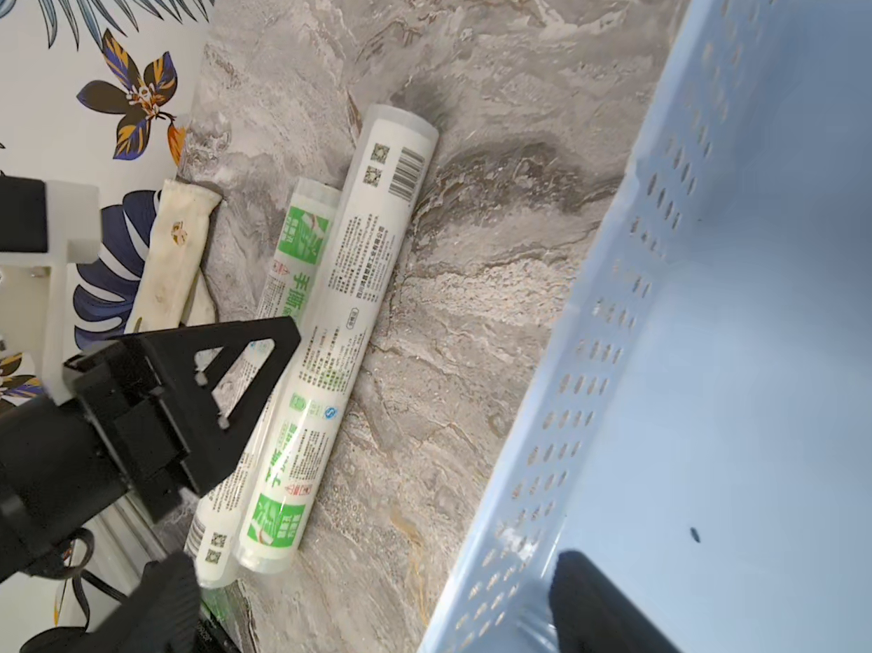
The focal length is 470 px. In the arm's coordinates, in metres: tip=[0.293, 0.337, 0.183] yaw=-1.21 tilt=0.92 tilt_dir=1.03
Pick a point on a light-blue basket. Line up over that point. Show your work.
Light-blue basket: pixel (789, 437)
Where the gripper would land: (609, 493)
Gap right in the image ≈ 0.068 m
Gap up in the image ≈ 0.025 m
Image right, in the arm's axes = (cos(yaw), sin(yaw)) = (cos(-1.21), sin(-1.21)) = (0.353, -0.936)
Image up, in the arm's axes = (-sin(yaw), cos(yaw)) = (0.936, 0.353)
Move = gap right · image right + gap up · image up = 0.068 · (0.353, -0.936) + 0.025 · (0.936, 0.353) = (0.047, -0.055) m
New position = tip + move = (0.293, 0.337) + (0.047, -0.055) = (0.340, 0.282) m
Distance to move = √(0.047² + (-0.055)²) = 0.072 m
Already lined up (within 0.02 m)? 0.072 ≥ 0.02, so no
